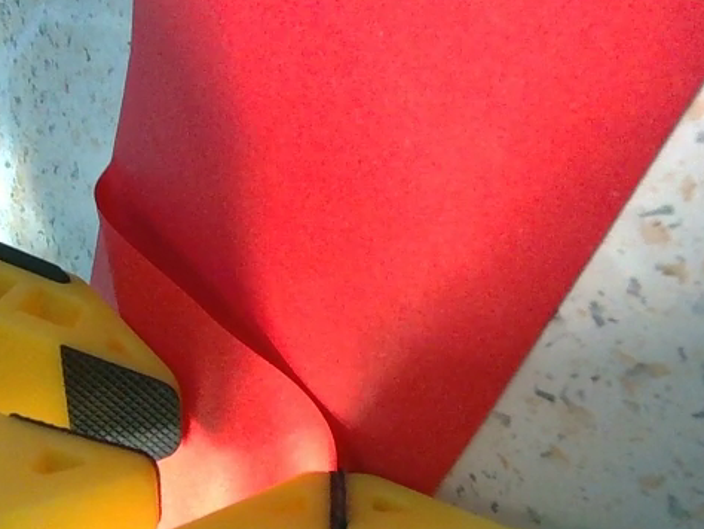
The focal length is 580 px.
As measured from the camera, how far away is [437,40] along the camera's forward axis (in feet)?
0.235

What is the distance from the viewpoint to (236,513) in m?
0.074

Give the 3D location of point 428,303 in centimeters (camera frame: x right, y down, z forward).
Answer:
(1.0, 0.5, 7.8)

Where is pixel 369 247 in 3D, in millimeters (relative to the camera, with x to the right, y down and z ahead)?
(2, -2, 83)

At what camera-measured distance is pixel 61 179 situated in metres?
0.142

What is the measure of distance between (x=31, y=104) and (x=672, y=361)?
0.497 ft

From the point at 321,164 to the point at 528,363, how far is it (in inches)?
1.57

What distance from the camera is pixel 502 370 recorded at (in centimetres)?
7.4

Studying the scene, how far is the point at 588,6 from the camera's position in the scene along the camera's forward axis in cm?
6.1

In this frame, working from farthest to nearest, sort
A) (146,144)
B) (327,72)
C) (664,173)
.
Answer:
(146,144), (327,72), (664,173)

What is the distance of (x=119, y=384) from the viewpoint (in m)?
0.101

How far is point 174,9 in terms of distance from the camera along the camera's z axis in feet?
0.329

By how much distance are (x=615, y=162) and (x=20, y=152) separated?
151mm

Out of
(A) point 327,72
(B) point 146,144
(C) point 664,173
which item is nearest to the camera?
(C) point 664,173

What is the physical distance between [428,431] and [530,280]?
2.7 centimetres

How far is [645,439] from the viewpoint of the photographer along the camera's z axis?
65 mm

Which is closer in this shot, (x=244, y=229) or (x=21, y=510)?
(x=21, y=510)

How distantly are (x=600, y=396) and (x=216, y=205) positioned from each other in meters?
0.067

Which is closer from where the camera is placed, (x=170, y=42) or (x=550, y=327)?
(x=550, y=327)

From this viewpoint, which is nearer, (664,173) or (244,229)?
(664,173)

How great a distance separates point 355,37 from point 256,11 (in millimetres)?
20

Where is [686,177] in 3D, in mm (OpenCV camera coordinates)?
(33, -9, 59)

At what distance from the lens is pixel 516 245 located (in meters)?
0.070
